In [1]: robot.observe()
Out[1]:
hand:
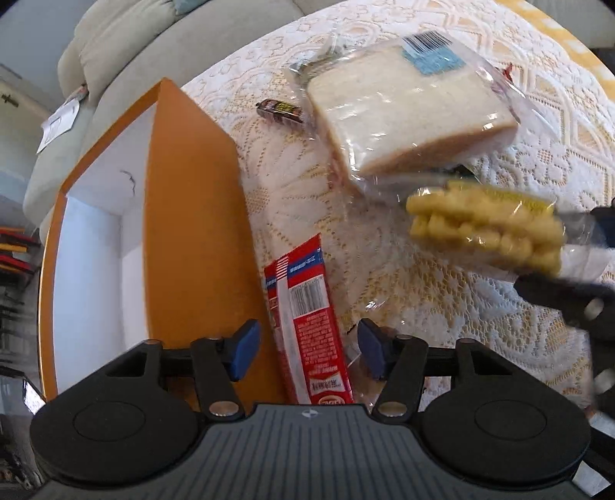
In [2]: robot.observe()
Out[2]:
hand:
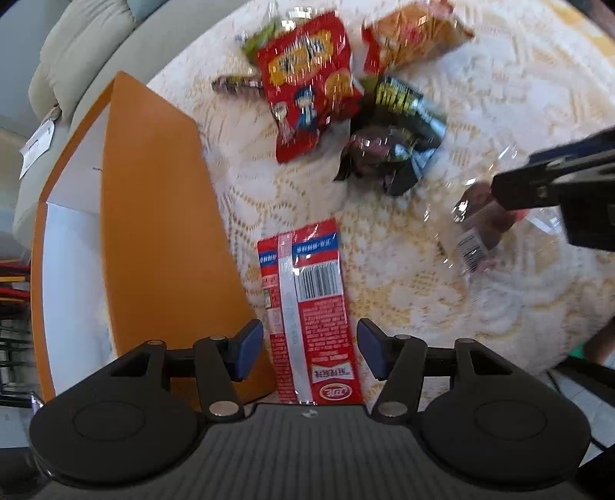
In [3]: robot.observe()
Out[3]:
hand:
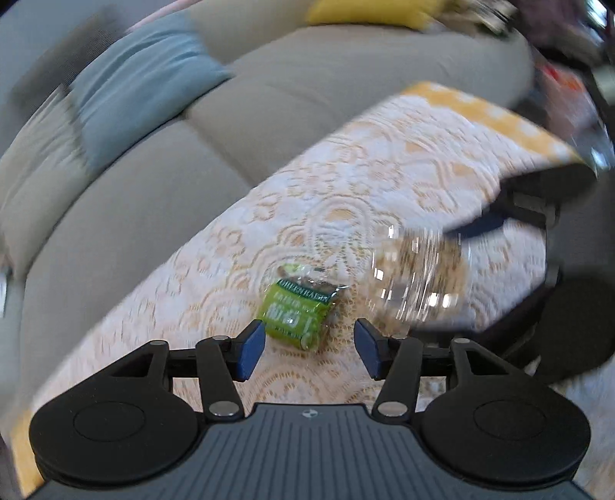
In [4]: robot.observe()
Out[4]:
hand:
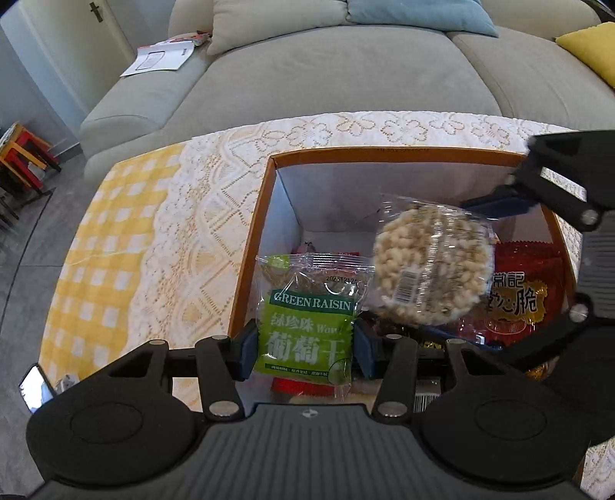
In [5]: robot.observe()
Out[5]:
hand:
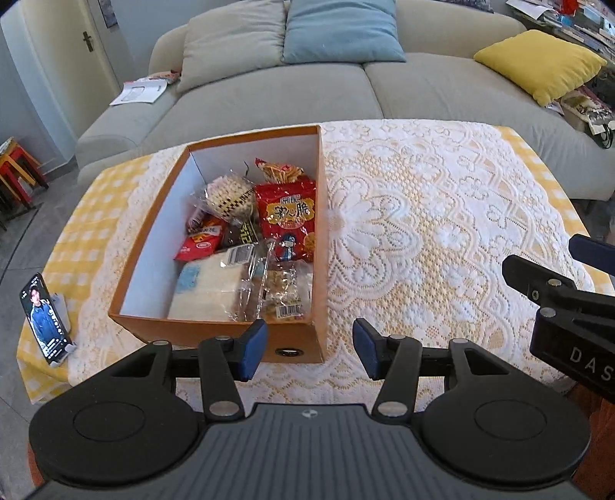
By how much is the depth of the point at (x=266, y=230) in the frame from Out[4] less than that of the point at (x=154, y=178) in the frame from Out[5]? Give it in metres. 0.362m
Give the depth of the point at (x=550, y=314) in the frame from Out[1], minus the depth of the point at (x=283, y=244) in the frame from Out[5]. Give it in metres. -0.200m
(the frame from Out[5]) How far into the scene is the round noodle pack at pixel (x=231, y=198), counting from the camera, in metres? roughly 0.397m
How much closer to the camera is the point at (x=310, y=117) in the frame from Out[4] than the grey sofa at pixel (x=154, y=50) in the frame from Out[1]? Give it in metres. 0.137m
